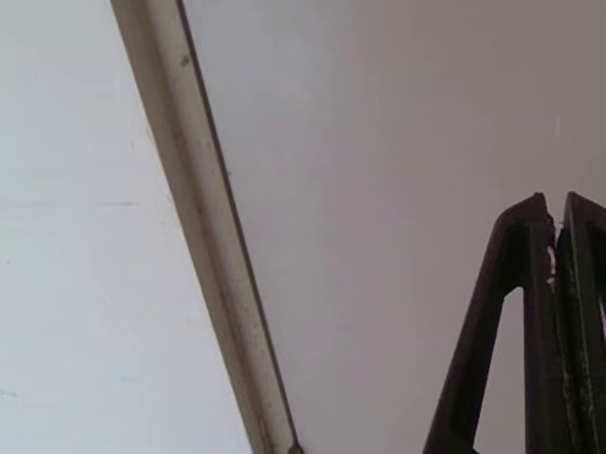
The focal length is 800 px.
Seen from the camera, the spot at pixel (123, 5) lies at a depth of 558 mm.
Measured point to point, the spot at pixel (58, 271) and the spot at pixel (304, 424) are 273 mm apart.
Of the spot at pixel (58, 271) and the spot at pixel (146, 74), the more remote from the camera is the spot at pixel (58, 271).
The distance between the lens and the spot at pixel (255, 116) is 610 mm.
